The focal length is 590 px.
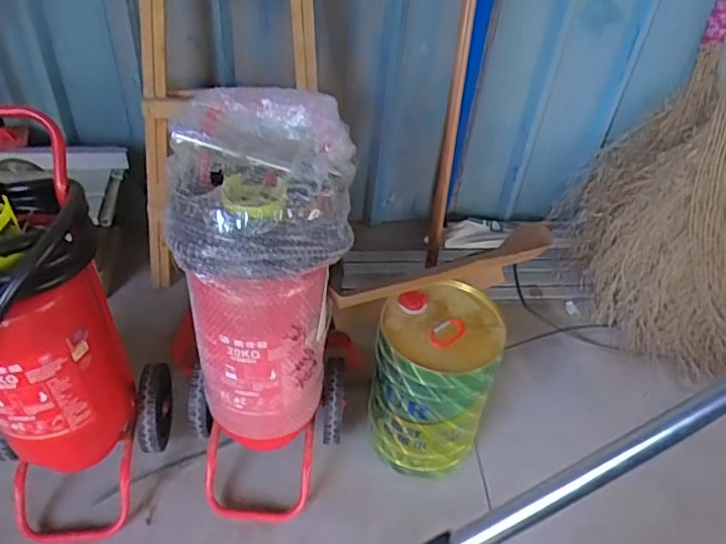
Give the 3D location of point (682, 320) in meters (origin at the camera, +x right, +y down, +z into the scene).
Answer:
(0.936, 0.141, 1.741)

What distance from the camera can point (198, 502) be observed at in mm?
1374

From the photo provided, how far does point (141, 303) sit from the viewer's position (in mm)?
1750

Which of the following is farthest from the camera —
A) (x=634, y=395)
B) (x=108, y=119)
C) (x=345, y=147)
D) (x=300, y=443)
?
(x=108, y=119)

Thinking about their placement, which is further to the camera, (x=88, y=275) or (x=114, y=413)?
(x=114, y=413)

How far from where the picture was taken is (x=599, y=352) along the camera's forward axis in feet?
5.60

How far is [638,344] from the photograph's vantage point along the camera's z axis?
1.74 metres

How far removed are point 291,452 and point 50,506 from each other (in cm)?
58.2

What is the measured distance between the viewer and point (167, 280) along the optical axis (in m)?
1.84

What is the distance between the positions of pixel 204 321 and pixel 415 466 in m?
0.65

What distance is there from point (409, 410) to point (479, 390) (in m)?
0.16

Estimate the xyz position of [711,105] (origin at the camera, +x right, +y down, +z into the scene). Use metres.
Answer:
(0.894, -0.428, 1.528)

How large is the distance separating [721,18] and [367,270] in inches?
44.32

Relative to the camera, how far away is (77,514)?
1.40 m

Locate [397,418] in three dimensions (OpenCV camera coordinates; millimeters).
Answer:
(76, 325, 1309)

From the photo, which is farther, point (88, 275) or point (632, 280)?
point (632, 280)

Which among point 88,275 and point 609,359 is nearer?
point 88,275

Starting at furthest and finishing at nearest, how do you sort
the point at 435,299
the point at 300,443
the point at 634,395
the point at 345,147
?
the point at 634,395
the point at 300,443
the point at 435,299
the point at 345,147

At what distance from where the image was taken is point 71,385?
108.7 cm

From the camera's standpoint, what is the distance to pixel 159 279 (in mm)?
1838

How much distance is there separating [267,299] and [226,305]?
0.248 ft

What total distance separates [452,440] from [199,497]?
0.61m

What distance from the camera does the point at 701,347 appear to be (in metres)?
1.72
